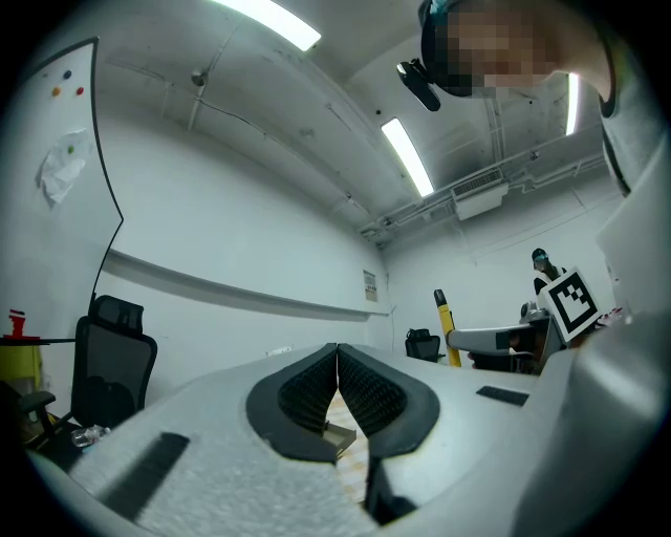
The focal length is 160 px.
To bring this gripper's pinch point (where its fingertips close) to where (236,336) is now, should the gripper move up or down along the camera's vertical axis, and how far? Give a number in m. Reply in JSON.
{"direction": "down", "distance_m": 0.558}

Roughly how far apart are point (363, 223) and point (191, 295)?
283.3 centimetres

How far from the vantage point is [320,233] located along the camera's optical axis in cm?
223.7

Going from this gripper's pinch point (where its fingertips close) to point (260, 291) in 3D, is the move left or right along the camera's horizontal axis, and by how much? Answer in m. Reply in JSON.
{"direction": "left", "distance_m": 0.694}

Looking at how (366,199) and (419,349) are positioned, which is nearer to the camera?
(419,349)

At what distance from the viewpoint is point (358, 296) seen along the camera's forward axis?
2.423 metres

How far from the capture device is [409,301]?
2863 mm

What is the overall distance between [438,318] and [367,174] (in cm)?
268.7

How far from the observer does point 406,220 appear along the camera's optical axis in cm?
285.1

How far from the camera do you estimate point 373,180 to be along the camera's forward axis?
230.7 centimetres

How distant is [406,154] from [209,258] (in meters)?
2.206

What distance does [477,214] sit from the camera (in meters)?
2.327

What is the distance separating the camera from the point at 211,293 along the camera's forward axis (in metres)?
1.154

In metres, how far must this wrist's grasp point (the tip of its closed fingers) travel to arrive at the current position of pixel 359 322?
2.523

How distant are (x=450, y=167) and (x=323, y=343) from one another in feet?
10.607

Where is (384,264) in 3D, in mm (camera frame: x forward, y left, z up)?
(3471, -1110, 46)

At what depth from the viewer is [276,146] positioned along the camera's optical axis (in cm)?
159.6

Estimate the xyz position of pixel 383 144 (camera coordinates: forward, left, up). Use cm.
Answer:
(165.8, -60.8, 155.3)

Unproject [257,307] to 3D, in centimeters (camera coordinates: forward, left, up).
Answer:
(142.5, 75.6, -40.0)

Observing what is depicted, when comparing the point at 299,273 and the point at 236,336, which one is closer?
the point at 236,336

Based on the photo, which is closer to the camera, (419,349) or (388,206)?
(419,349)

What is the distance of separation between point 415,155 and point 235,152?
85.18 inches

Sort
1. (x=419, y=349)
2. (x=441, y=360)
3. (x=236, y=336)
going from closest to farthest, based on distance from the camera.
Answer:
(x=236, y=336) < (x=419, y=349) < (x=441, y=360)

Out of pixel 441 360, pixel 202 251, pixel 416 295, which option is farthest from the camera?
pixel 416 295

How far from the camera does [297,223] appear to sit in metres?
1.964

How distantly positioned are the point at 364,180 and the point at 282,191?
1.278m

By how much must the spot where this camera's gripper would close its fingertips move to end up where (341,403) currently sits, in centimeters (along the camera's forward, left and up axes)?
(56.3, -2.4, -65.9)
